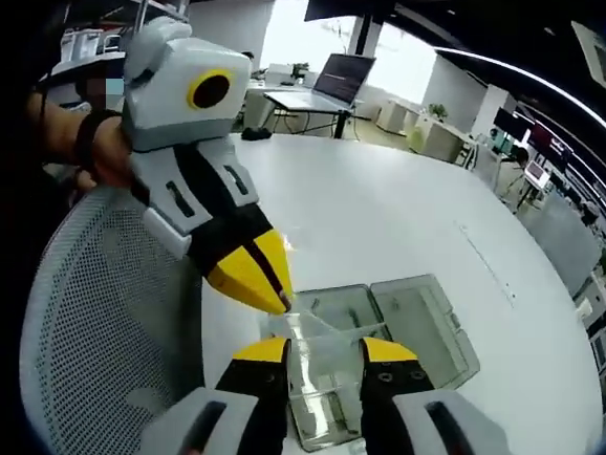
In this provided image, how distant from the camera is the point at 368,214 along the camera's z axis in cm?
43.9

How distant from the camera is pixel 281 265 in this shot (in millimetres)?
132

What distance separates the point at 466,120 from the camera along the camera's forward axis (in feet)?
14.054

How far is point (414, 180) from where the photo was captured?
2.076ft

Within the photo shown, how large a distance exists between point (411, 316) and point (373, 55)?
199.83 inches

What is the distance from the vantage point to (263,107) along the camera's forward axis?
212.2 cm

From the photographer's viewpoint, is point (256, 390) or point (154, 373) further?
point (154, 373)

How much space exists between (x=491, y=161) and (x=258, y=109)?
7.987 feet

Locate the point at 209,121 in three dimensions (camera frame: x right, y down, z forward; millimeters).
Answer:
(-60, -68, 121)

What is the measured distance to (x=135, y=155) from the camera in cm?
9.5

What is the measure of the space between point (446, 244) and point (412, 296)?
9.19 inches

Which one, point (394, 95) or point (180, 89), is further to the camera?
point (394, 95)

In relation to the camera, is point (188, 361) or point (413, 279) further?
point (413, 279)

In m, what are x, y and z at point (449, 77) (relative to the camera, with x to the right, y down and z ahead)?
(3.462, -3.796, 3.583)

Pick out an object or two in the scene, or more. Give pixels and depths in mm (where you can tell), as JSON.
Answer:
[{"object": "divider", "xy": [316, 326]}, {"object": "fixture", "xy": [405, 321], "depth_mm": 229}]

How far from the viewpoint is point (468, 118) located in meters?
4.259

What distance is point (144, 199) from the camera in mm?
101

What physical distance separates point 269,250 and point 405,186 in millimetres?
568
